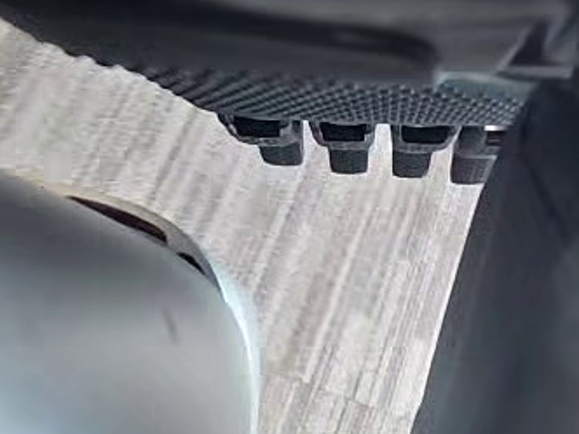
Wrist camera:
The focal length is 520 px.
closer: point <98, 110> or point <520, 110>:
point <520, 110>
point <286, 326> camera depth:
0.633m
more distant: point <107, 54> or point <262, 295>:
point <262, 295>
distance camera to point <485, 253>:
0.055m
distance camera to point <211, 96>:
0.092m
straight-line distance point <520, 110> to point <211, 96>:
0.053m
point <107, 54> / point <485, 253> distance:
0.051m
